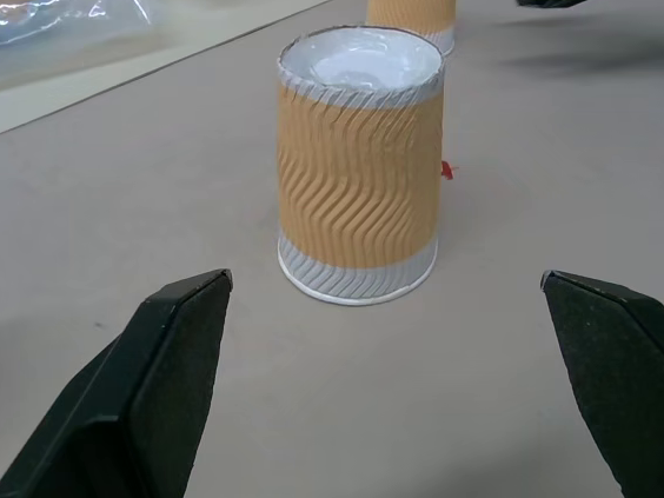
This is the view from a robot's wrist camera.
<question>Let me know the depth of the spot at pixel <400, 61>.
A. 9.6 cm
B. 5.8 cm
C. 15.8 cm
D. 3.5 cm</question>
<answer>C. 15.8 cm</answer>
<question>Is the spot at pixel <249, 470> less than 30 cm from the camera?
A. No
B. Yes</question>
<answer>B. Yes</answer>
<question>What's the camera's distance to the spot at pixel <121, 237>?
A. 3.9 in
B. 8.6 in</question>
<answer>B. 8.6 in</answer>
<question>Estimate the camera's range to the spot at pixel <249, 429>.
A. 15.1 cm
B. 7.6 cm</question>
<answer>A. 15.1 cm</answer>
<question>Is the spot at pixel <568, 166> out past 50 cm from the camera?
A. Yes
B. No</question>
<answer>B. No</answer>
